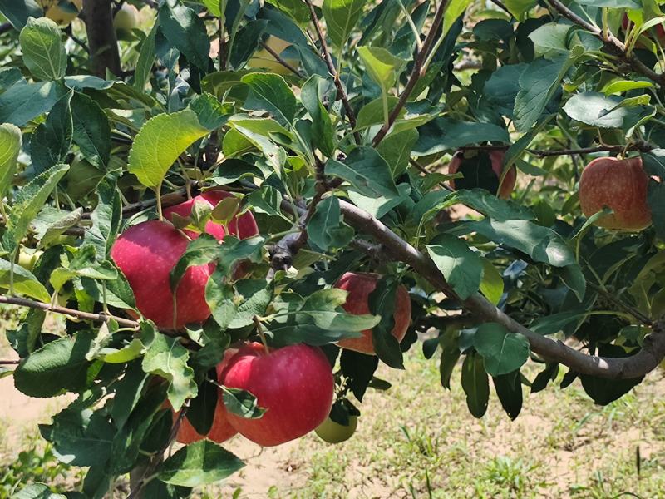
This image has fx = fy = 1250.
If you stretched a string from the apple leaf at (199, 465) straight to the apple at (281, 391), how long would it be (centimetres)? No need to be exact. Write numbers in words.
nine centimetres
I want to know how far the green leaf at (528, 240) is from the camera. Answer in centimetres. No need to be exact. Write numbers in words.
ninety-three centimetres
Give me the range from the camera to the point at (163, 159). Answer in centimetres. No need to be exact. Write numbers in words.
eighty-three centimetres
